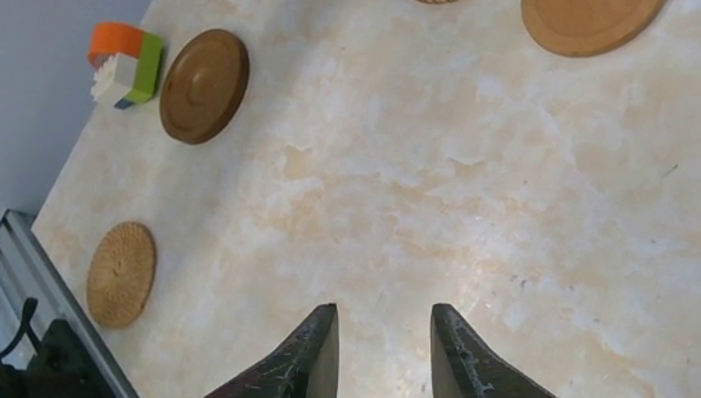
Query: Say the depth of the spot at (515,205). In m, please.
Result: 0.352 meters
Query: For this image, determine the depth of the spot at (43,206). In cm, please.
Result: 70.5 centimeters
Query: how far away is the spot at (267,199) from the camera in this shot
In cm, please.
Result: 48.5 centimeters
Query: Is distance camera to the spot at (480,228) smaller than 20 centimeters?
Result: No
